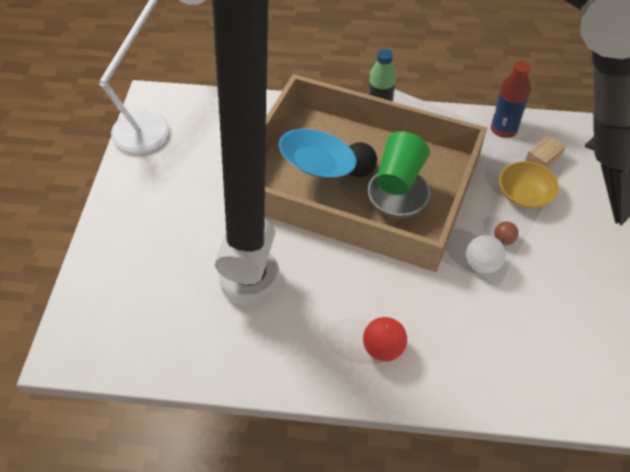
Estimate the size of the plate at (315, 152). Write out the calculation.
Real size ≈ 14.3 cm
Edge pixels: (279, 141), (354, 165)
Size in the image = √((354 − 279)² + (165 − 141)²) = 79 px
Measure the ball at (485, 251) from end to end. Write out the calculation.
Real size ≈ 6.3 cm
Edge pixels: (485, 235), (485, 272)
Size in the image = 272 − 235 = 37 px
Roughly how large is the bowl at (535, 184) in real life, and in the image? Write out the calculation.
Real size ≈ 10.5 cm
Edge pixels: (500, 184), (558, 184)
Size in the image = 558 − 500 = 58 px
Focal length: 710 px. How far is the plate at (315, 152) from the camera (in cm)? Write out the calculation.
Distance = focal length × real size ÷ size in the image = 710 × 14.3 ÷ 79 = 128.5 cm
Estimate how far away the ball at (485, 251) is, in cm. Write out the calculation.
Distance = focal length × real size ÷ size in the image = 710 × 6.3 ÷ 37 = 120.9 cm
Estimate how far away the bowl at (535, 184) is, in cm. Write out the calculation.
Distance = focal length × real size ÷ size in the image = 710 × 10.5 ÷ 58 = 128.5 cm
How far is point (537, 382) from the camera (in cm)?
112.4
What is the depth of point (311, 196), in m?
1.345
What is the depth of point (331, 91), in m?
1.421
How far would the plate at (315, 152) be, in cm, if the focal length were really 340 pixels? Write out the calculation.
Distance = focal length × real size ÷ size in the image = 340 × 14.3 ÷ 79 = 61.5 cm
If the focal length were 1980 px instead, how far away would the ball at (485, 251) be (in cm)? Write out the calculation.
Distance = focal length × real size ÷ size in the image = 1980 × 6.3 ÷ 37 = 337.1 cm
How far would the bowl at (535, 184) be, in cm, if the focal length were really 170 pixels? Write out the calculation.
Distance = focal length × real size ÷ size in the image = 170 × 10.5 ÷ 58 = 30.8 cm
